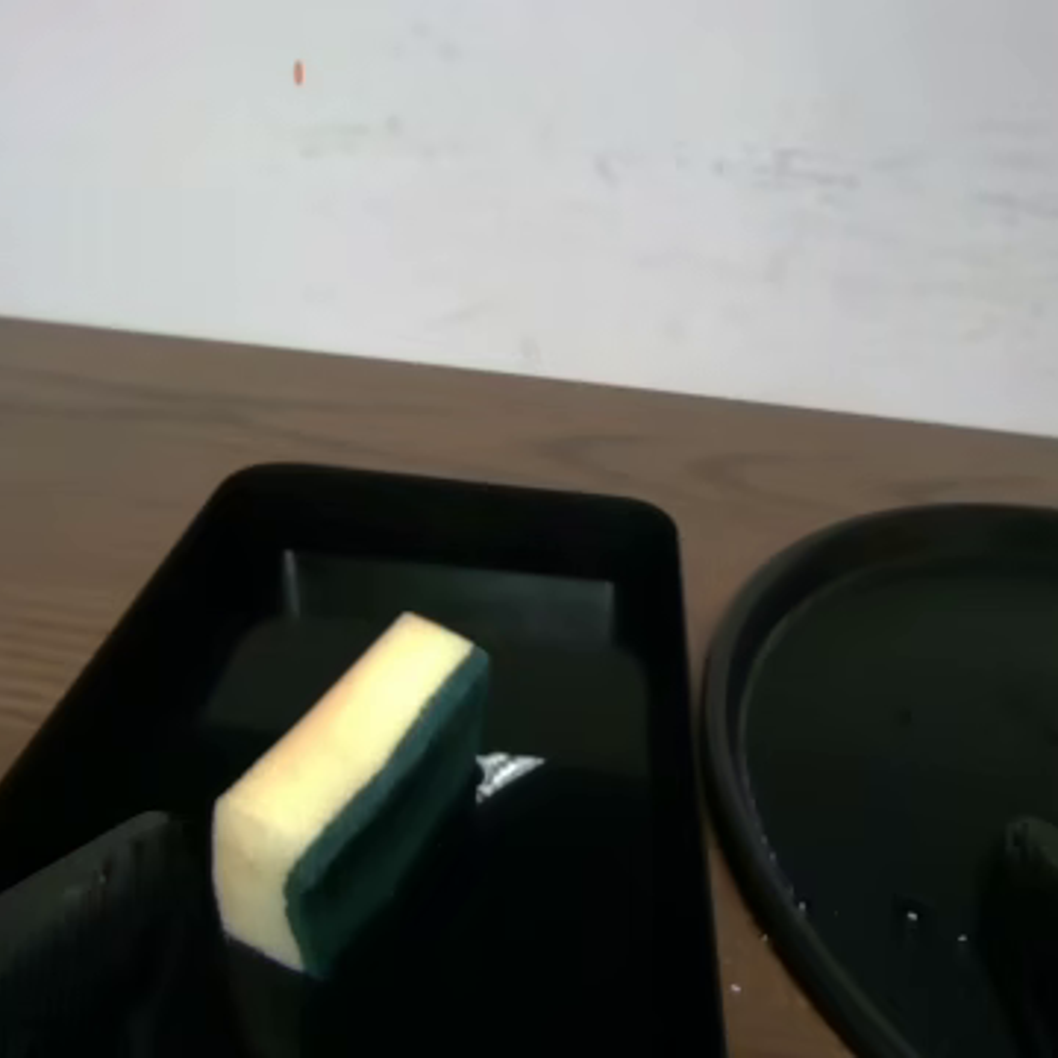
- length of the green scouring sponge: 10.1 cm.
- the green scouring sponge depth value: 23.8 cm.
